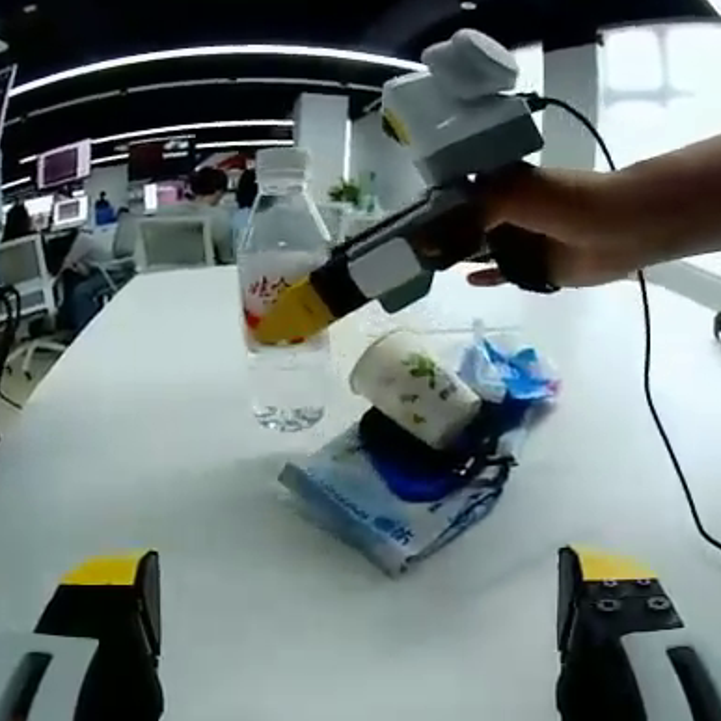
measured distance the blue packet at pixel (386, 503) to the white table at pixel (326, 675): 12.3 centimetres
measured depth of the white table at pixel (326, 675): 15.3 centimetres
the tipped white cup at pixel (408, 384) grasp width: 5.4 centimetres
the tipped white cup at pixel (408, 384) length: 9.2 centimetres
